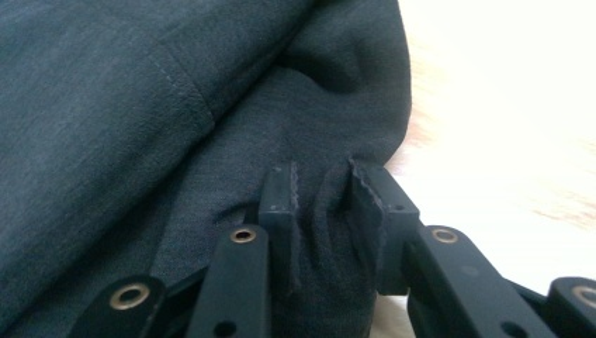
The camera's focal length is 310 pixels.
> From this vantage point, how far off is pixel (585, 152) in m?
0.109 metres.
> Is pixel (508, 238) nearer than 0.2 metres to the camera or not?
Yep.
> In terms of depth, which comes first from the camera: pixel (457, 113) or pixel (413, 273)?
Pixel (413, 273).
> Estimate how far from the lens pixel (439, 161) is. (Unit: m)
0.114 metres.
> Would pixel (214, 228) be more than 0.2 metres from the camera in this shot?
Nope.
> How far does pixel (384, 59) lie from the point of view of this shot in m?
0.100 metres.
